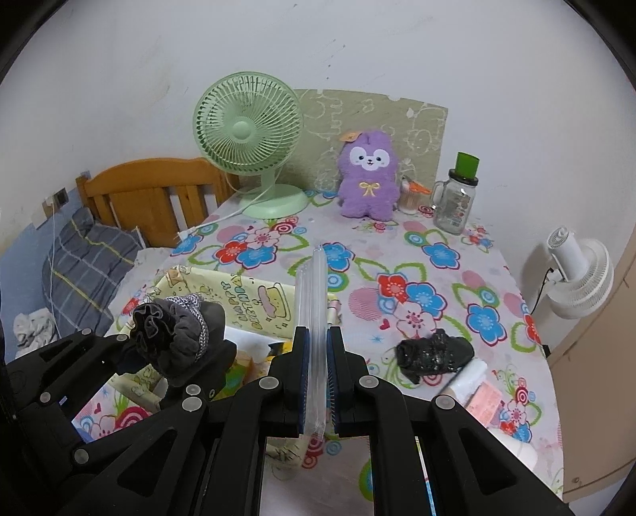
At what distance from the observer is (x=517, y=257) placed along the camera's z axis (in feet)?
2.13

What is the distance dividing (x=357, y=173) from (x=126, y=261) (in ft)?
2.77

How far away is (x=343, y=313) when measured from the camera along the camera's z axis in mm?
334

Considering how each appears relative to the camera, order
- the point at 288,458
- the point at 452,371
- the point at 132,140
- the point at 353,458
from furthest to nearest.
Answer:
the point at 132,140
the point at 452,371
the point at 353,458
the point at 288,458

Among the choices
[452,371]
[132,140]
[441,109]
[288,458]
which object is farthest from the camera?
[132,140]

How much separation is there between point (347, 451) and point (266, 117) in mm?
495

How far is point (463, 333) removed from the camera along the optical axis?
299 mm

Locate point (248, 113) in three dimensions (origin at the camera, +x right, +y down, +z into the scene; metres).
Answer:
(-0.121, -0.257, 0.370)

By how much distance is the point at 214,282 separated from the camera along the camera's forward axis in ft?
0.82

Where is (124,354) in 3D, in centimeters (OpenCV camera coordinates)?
(-10.1, 4.8, 9.1)

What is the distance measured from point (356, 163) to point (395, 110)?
0.19 m

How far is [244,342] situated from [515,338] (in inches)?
16.01

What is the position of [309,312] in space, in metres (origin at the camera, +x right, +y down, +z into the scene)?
(-0.005, 0.029, 0.131)

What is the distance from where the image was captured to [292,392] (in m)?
0.07

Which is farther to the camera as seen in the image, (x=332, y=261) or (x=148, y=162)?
(x=148, y=162)

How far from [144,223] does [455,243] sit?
1.06 metres

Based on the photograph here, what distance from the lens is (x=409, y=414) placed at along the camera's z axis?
64 mm

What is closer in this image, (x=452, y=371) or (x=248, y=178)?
(x=452, y=371)

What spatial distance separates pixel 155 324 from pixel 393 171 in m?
0.55

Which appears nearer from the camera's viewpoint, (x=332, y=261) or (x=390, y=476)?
(x=390, y=476)

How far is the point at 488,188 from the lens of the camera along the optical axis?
0.56 m

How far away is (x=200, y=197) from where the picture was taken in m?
0.73

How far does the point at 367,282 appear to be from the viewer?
38.2 centimetres
